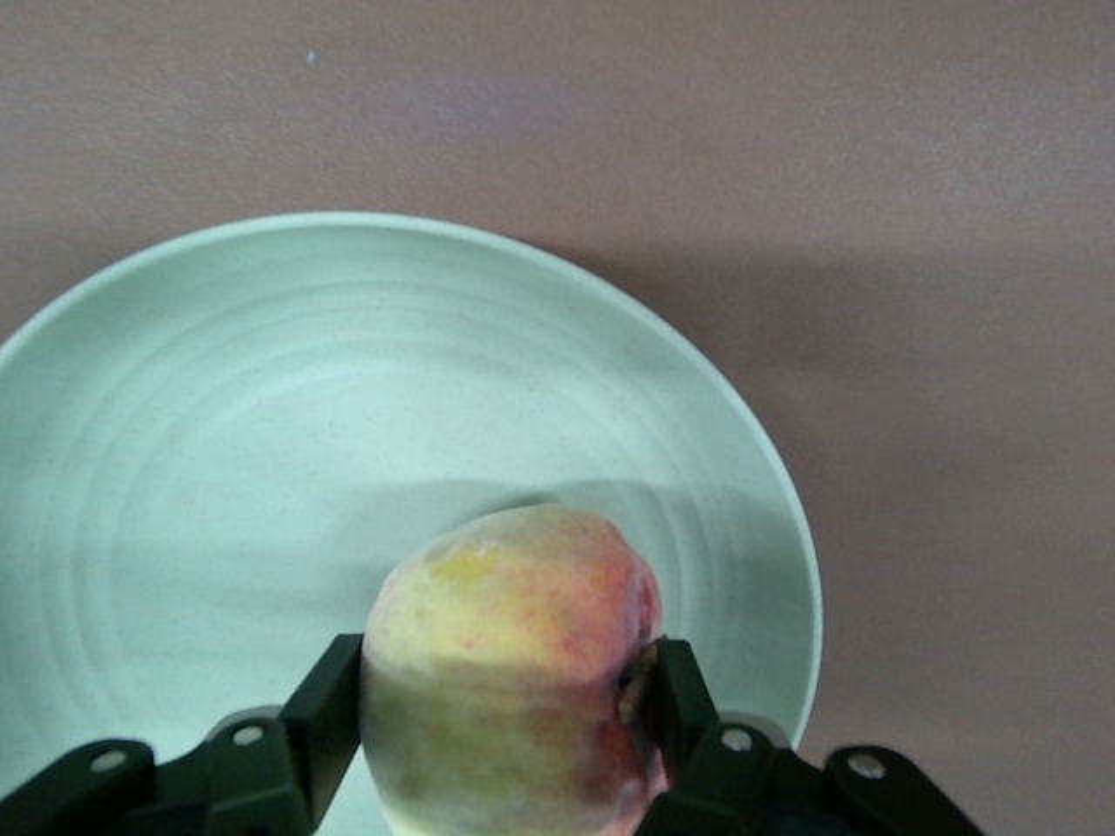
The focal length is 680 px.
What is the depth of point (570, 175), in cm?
16.5
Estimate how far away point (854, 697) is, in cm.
21.2
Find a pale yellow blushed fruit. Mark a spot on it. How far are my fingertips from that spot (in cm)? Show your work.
Where the fingertips would meet: pixel (517, 666), depth ≈ 16.4 cm
Pale yellow blushed fruit: pixel (506, 634), depth ≈ 12.6 cm
Ahead = object depth - fingertip depth = 12.6 - 16.4 = -3.8 cm
Right of the fingertips ≈ 0.0 cm
Down from the fingertips ≈ -2.0 cm
Distance = √(ahead² + right² + down²) = √((-3.8)² + 0.0² + (-2.0)²) = 4.3 cm
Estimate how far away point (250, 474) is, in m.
0.178
